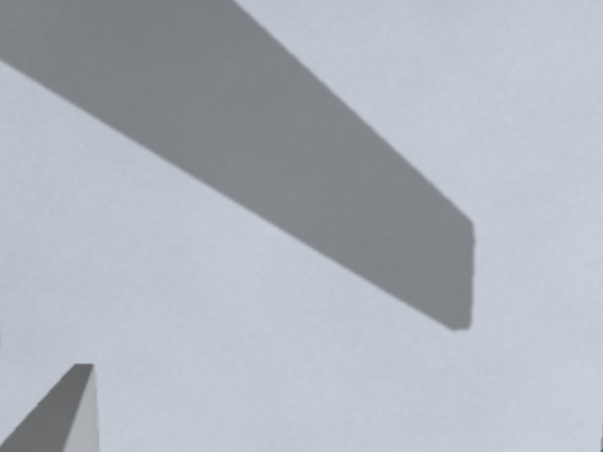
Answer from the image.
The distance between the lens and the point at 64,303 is eighteen centimetres.
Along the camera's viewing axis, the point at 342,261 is eighteen centimetres out.
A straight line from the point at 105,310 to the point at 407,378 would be four centimetres long.
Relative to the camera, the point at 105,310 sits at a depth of eighteen centimetres.
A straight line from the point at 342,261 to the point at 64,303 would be four centimetres long.
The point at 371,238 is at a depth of eighteen centimetres.
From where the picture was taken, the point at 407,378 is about nineteen centimetres away.
